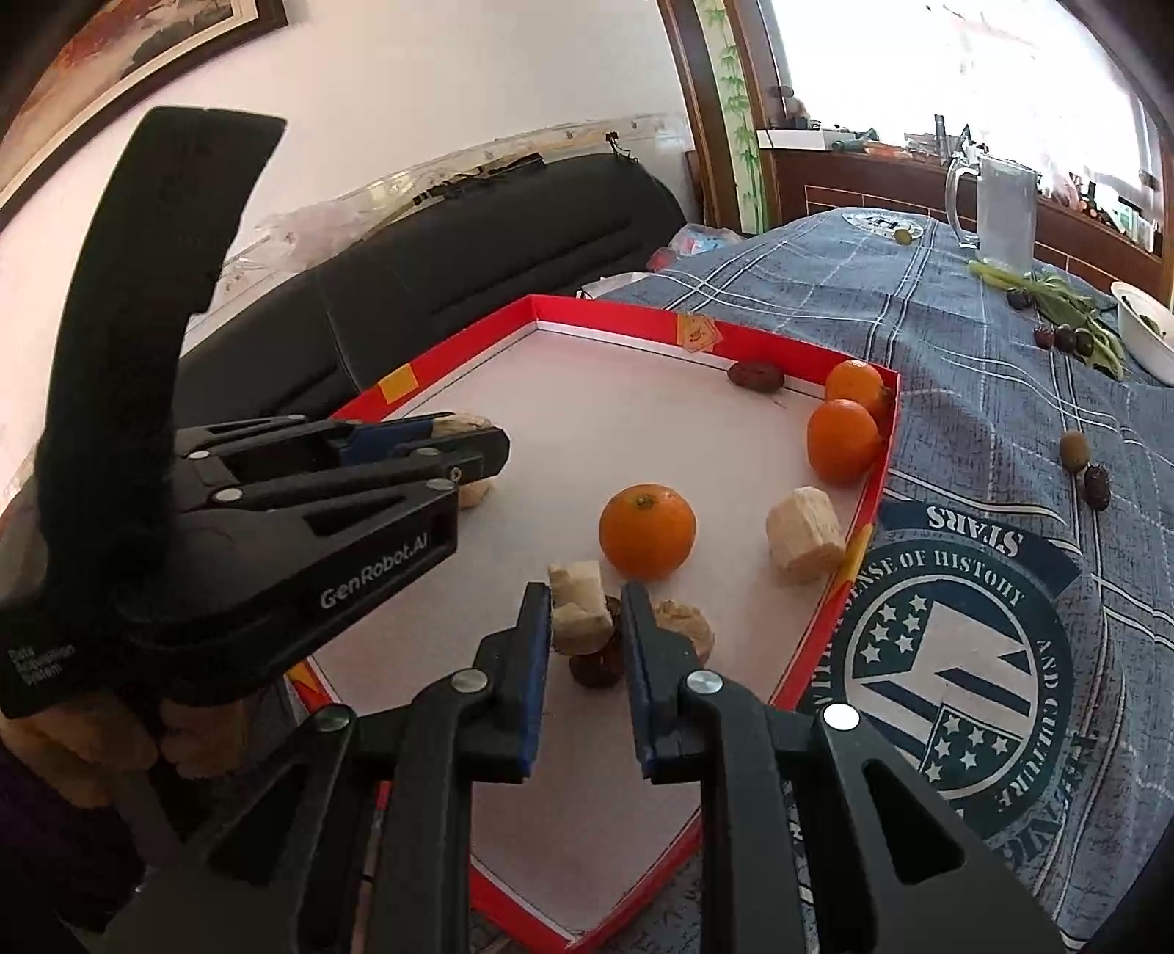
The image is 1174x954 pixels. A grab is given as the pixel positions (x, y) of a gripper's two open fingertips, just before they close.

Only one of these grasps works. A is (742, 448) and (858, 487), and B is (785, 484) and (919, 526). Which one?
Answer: B

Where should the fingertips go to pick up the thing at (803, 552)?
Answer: [[779, 467], [897, 509]]

